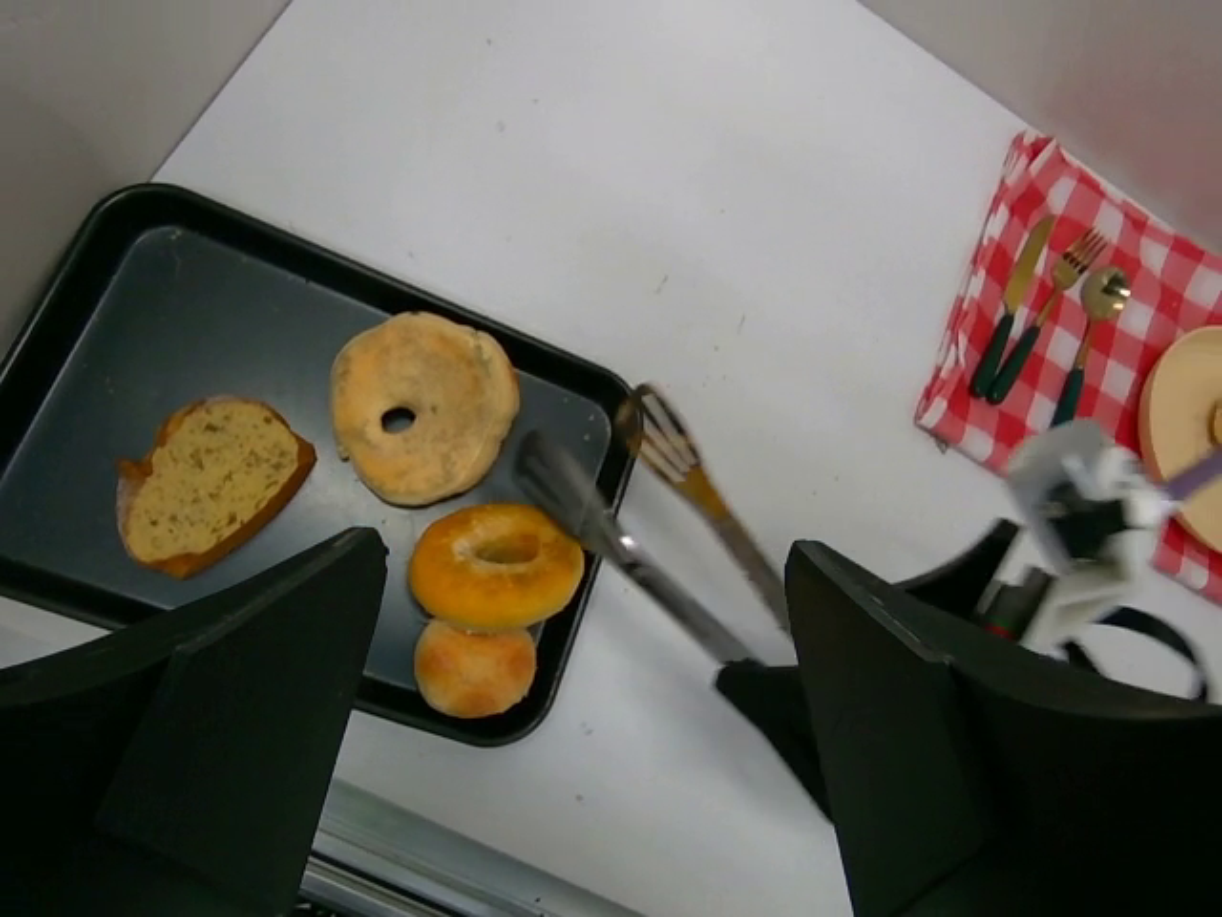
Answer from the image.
Query: If the black rectangular tray located at [180, 300] were nudged away from the picture's centre line, which way would it travel, right or left?
Result: left
Query: A crop window starts centred on the image; to move it farther from the black rectangular tray located at [180, 300], should it slide right or left?
Result: right
